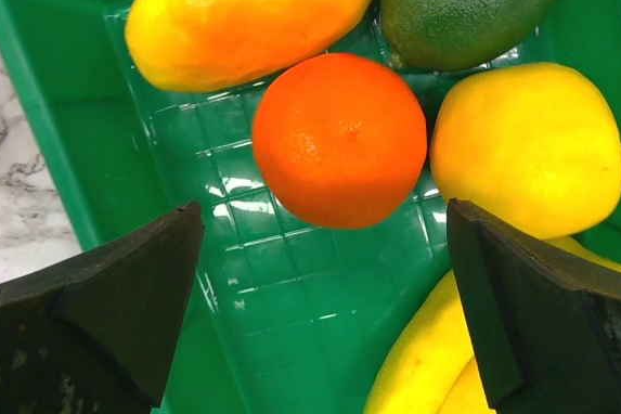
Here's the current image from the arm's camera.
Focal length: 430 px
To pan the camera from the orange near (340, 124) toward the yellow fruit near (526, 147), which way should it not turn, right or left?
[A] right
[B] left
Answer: [B]
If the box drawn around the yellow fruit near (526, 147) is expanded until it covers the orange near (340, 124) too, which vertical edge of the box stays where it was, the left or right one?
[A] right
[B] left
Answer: [A]
